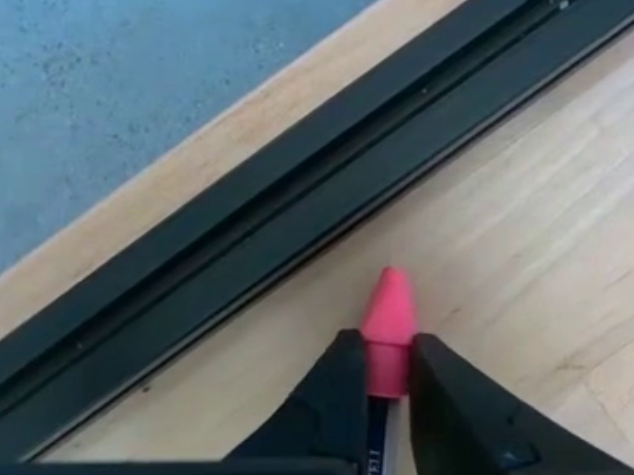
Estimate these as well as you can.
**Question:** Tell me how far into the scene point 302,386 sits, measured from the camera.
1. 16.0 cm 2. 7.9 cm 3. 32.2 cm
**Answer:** 2

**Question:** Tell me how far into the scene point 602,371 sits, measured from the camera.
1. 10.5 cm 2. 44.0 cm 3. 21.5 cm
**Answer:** 1

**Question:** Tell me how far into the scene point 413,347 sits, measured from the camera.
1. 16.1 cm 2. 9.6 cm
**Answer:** 2

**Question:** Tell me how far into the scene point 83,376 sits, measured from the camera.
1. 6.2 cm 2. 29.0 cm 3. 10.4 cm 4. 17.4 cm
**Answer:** 3

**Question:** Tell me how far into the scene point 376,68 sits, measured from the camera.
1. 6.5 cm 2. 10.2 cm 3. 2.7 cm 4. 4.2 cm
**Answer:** 2

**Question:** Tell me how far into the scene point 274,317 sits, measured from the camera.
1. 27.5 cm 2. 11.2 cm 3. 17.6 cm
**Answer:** 2

